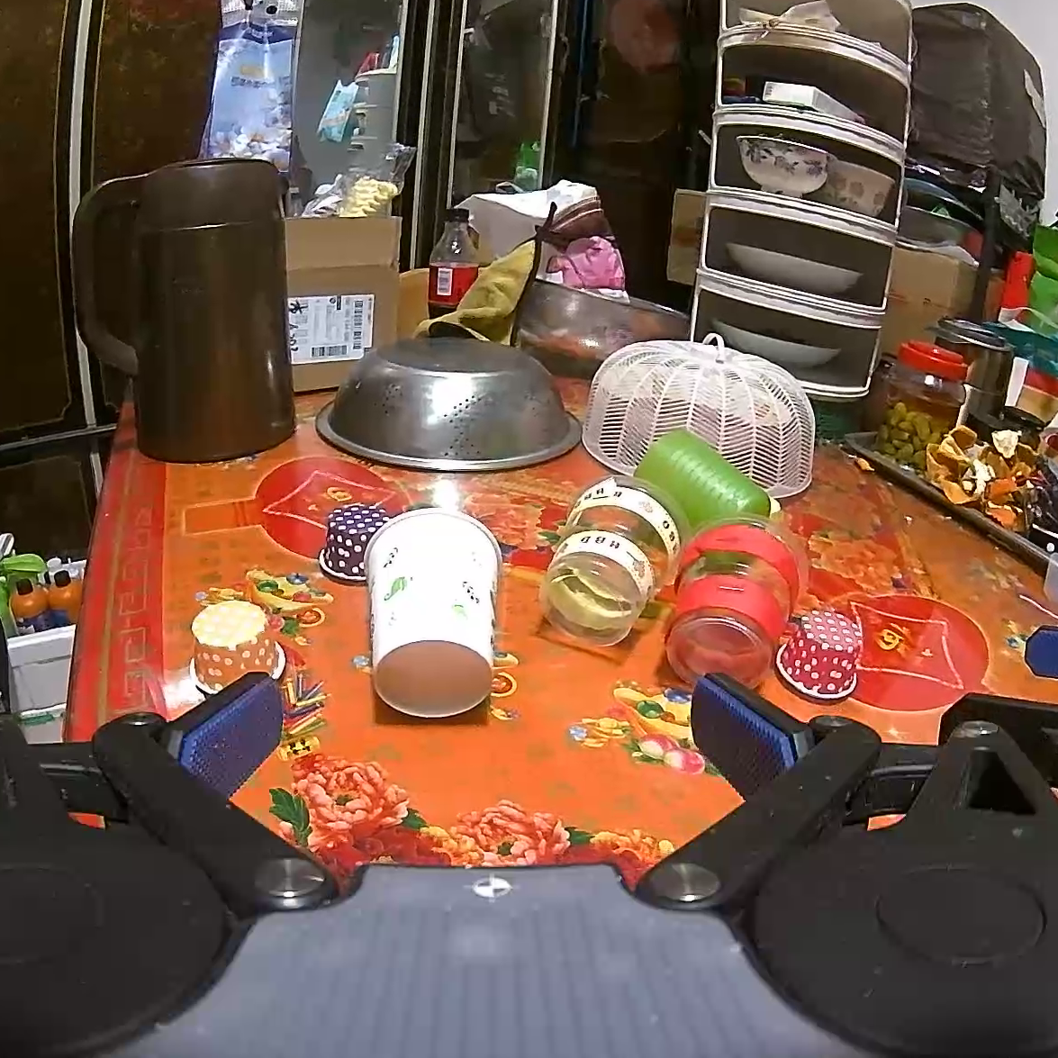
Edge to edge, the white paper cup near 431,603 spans 5.5 centimeters.
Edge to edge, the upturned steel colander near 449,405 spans 21.8 centimeters.
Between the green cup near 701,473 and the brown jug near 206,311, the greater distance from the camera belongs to the brown jug.
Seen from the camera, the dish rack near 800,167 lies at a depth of 55.5 centimeters.
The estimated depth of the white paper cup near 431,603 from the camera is 28.0 centimeters.
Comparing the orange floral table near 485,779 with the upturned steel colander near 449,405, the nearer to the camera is the orange floral table.
